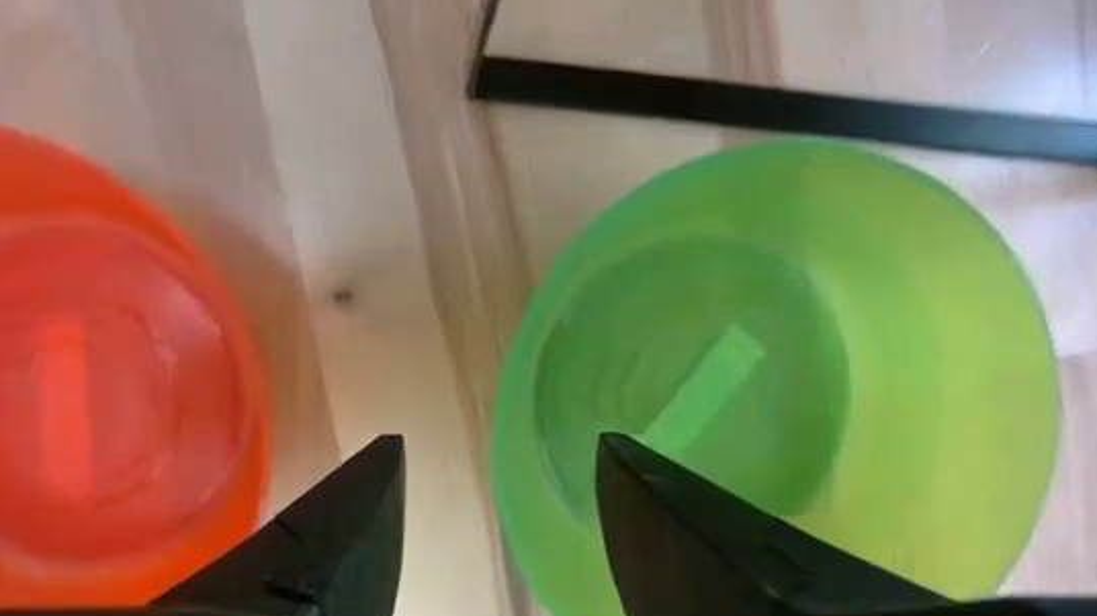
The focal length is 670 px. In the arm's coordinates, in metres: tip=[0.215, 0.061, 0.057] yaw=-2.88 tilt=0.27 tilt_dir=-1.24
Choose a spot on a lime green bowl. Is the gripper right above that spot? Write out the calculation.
Lime green bowl: at (868, 420)
Going straight down, the gripper lands at: (496, 407)
Error right in the image ≈ 0.102 m
Error up in the image ≈ -0.003 m
Image right, in the arm's axes = (cos(yaw), sin(yaw)) = (cos(-2.88), sin(-2.88)) = (-0.966, -0.259)
Image up, in the arm's axes = (-sin(yaw), cos(yaw)) = (0.259, -0.966)
Move = error right × image right + error up × image up = 0.102 × (-0.966, -0.259) + (-0.003) × (0.259, -0.966) = (-0.099, -0.024) m
Target = tip + move = (0.215, 0.061) + (-0.099, -0.024) = (0.116, 0.037) m
Length of the move = √((-0.099)² + (-0.024)²) = 0.102 m
Lined up (within 0.02 m)? 0.102 ≥ 0.02, so no
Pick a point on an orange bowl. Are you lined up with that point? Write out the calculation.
Orange bowl: at (35, 410)
Going straight down, the gripper lands at: (496, 407)
Error right in the image ≈ -0.119 m
Error up in the image ≈ -0.001 m
Image right, in the arm's axes = (cos(yaw), sin(yaw)) = (cos(-2.88), sin(-2.88)) = (-0.966, -0.259)
Image up, in the arm's axes = (-sin(yaw), cos(yaw)) = (0.259, -0.966)
Move = error right × image right + error up × image up = -0.119 × (-0.966, -0.259) + (-0.001) × (0.259, -0.966) = (0.115, 0.032) m
Target = tip + move = (0.215, 0.061) + (0.115, 0.032) = (0.330, 0.093) m
Length of the move = √(0.115² + 0.032²) = 0.119 m
Lined up (within 0.02 m)? 0.119 ≥ 0.02, so no
